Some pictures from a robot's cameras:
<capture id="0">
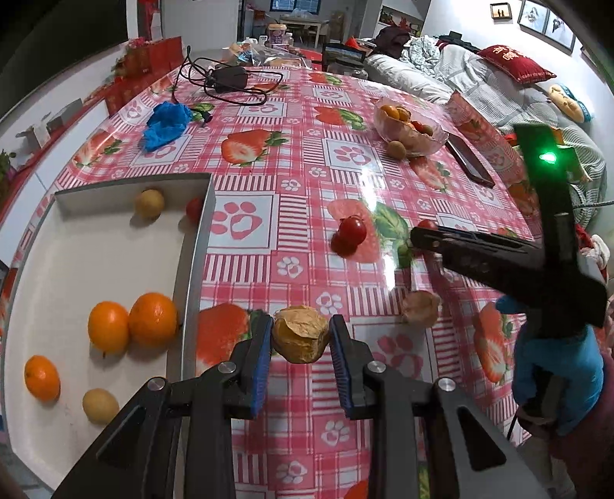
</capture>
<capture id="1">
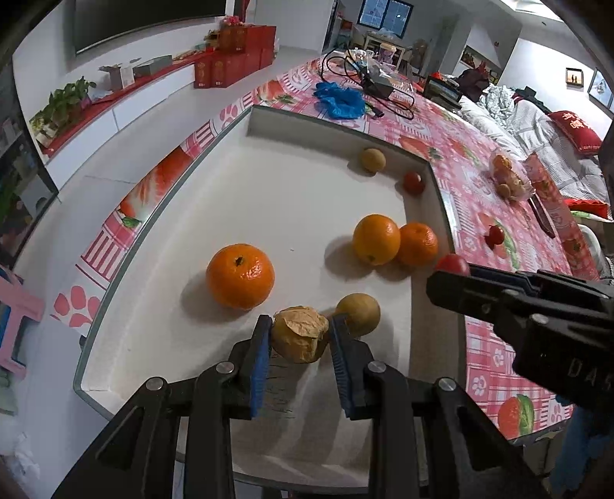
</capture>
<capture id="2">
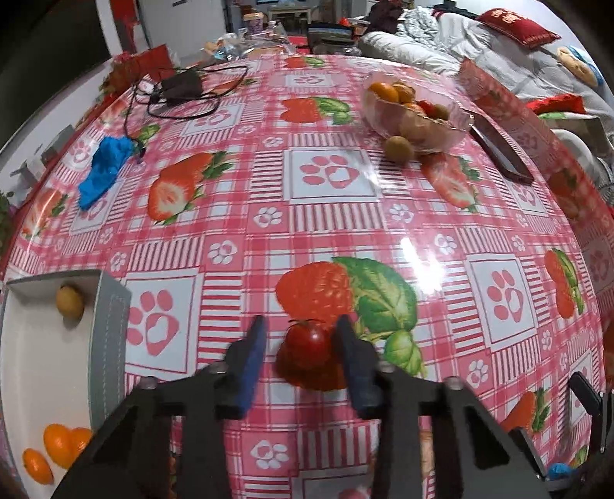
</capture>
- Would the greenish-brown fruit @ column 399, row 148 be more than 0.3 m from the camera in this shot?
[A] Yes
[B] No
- B
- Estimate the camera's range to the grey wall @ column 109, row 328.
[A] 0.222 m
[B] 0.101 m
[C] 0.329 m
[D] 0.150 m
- B
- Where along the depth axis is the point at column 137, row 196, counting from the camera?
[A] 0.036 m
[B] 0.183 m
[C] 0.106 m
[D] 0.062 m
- B
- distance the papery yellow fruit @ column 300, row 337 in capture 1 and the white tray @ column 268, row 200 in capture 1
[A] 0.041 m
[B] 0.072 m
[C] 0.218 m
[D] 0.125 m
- D
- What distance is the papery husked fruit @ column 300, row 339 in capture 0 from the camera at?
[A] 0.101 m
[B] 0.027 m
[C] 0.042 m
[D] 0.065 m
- A
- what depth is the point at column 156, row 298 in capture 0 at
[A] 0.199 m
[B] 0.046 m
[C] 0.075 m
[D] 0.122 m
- D
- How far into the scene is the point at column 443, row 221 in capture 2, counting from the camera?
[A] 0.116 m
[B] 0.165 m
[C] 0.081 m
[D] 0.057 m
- B
